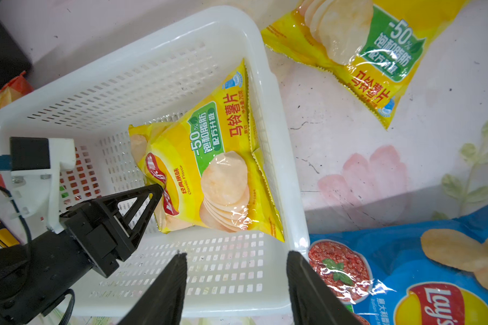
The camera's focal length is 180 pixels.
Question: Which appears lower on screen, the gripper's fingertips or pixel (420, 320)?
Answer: pixel (420, 320)

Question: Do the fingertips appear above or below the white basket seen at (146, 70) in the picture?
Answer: below

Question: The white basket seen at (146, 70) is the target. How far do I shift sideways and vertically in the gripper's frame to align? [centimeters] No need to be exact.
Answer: left 10, then up 8

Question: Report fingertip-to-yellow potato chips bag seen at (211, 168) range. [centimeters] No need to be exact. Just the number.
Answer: 10

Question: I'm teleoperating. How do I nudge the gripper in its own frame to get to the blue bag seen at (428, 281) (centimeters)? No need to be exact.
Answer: right 18, then down 9, then forward 5

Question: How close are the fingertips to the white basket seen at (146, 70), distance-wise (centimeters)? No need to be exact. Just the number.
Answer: 19

